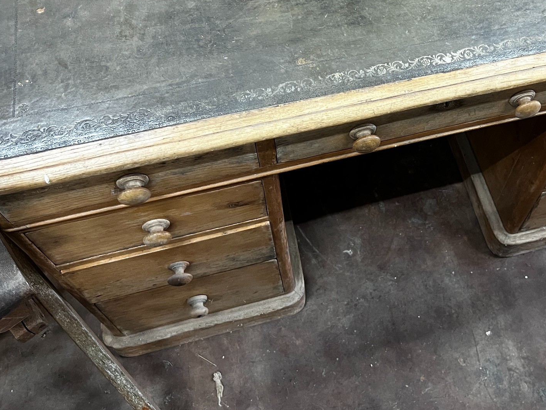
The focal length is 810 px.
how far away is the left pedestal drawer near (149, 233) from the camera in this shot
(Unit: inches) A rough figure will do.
about 45 in
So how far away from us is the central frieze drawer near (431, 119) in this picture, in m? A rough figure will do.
about 1.11 m
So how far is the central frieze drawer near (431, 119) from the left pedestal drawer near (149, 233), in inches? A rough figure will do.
about 17 in
